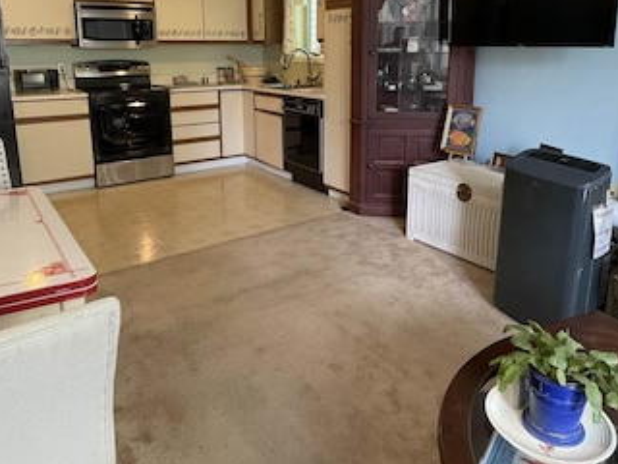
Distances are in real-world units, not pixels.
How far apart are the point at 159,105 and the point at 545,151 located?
3696mm

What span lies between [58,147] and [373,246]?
3.10 metres

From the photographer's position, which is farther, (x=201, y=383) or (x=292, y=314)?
(x=292, y=314)

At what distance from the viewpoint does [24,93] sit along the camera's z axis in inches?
175

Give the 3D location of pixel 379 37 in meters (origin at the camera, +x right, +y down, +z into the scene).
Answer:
(0.53, -1.46, 3.44)

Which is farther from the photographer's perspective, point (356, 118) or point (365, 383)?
point (356, 118)

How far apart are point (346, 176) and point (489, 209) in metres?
1.48

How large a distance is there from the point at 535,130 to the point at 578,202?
49.4 inches

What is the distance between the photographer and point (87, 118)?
15.0ft

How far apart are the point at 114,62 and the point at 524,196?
4.15m

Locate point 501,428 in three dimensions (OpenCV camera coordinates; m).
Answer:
(0.43, 0.42, 1.17)

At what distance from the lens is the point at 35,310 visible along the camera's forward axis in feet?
4.53

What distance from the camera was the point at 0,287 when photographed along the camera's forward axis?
1309 mm

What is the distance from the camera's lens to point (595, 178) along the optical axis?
2160 millimetres

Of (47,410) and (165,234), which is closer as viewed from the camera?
(47,410)

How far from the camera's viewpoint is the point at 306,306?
270 cm

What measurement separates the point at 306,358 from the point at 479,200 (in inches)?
57.0

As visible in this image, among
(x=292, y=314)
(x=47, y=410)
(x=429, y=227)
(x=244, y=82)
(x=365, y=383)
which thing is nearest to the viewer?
(x=47, y=410)

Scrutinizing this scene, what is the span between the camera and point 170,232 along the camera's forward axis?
12.1ft

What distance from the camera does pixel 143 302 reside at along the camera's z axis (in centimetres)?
277

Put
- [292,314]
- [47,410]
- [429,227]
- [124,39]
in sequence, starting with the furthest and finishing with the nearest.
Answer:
[124,39], [429,227], [292,314], [47,410]

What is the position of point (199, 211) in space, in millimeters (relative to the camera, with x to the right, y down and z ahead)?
(-900, -205, 4132)

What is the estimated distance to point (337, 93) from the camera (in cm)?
398
